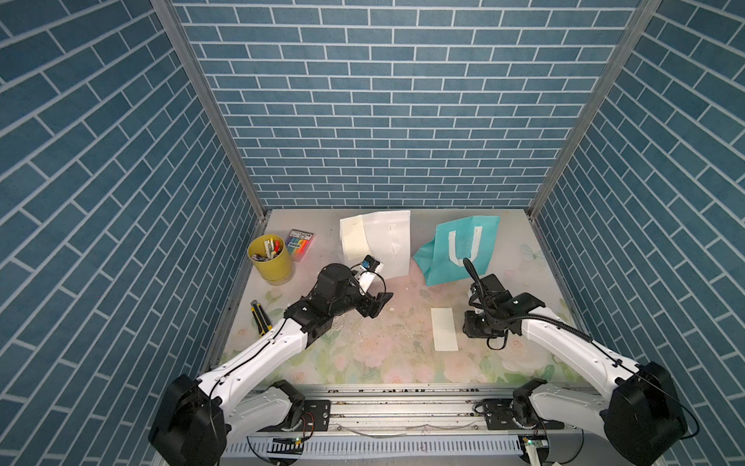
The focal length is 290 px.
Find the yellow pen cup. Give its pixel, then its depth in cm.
(269, 253), 95.1 cm
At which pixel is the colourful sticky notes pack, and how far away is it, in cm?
(298, 242), 111.1 cm
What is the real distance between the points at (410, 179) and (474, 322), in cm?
61.3
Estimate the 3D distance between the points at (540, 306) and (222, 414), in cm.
58.5
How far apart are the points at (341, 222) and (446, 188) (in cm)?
52.2
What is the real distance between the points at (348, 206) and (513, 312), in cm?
86.0
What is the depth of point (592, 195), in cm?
92.9
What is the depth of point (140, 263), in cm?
64.9
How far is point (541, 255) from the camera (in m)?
1.104
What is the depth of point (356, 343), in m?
0.878
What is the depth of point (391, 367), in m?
0.835
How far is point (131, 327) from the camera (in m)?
0.625
